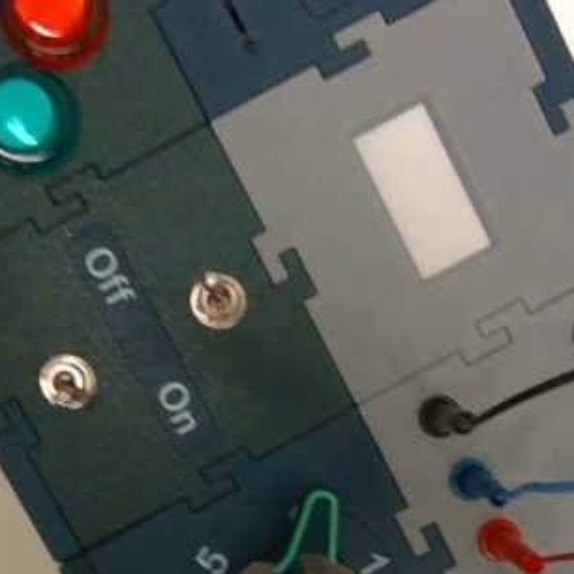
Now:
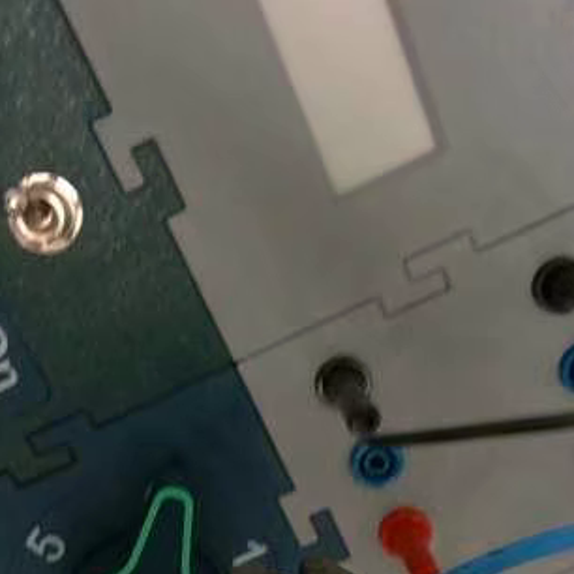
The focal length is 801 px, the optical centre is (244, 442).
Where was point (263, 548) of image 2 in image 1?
[386, 559]
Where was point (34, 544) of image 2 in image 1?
[203, 561]
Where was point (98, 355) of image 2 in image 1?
[255, 403]
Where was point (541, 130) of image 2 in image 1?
[563, 228]
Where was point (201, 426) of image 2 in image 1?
[333, 456]
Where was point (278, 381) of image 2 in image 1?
[390, 418]
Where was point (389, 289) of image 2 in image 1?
[466, 345]
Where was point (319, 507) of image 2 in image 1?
[428, 521]
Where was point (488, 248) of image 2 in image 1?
[536, 312]
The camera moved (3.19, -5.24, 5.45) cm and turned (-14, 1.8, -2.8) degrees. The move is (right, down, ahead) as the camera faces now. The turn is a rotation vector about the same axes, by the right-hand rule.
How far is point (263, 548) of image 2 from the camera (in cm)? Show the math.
Same point in image 1: (386, 559)
Lens distortion: small
Corrected for the turn = (386, 559) rotated by (14, -1.8, 2.8) degrees = (358, 368)
Disparity in y = 368 − 548 = -180 px
Pixels from centre = 368 − 442 = -74 px
Depth = (focal length × move down − pixels from centre × move ahead) / disparity = (801 × (-5.24) − (-74) × 5.45) / (-180) = (-4197.24 − (-403.3)) / (-180) = -3793.94 / (-180) = 21.1 cm
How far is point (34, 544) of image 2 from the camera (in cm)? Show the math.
Same point in image 1: (203, 561)
Lens distortion: small
Corrected for the turn = (203, 561) rotated by (14, -1.8, 2.8) degrees = (177, 362)
Disparity in y = 362 − 544 = -182 px
Pixels from centre = 362 − 442 = -80 px
Depth = (focal length × move down − pixels from centre × move ahead) / disparity = (801 × (-5.24) − (-80) × 5.45) / (-182) = (-4197.24 − (-436)) / (-182) = -3761.24 / (-182) = 20.7 cm
